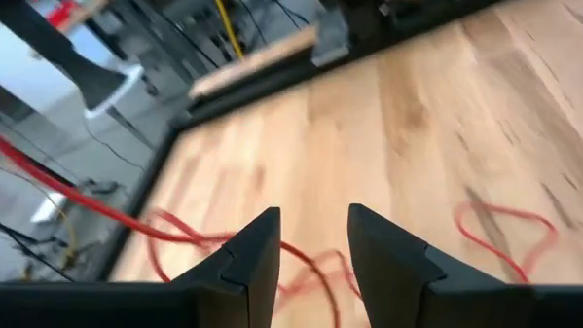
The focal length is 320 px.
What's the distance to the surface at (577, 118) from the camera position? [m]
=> Approximately 0.224 meters.
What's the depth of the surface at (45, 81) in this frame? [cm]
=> Approximately 410.8 centimeters.
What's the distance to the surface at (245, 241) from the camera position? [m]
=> Approximately 0.074 meters.
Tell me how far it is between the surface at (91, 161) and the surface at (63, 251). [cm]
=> Approximately 121.4 centimeters.
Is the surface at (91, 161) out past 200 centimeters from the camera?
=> Yes.
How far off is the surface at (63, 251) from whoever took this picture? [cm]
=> Approximately 218.3 centimeters.
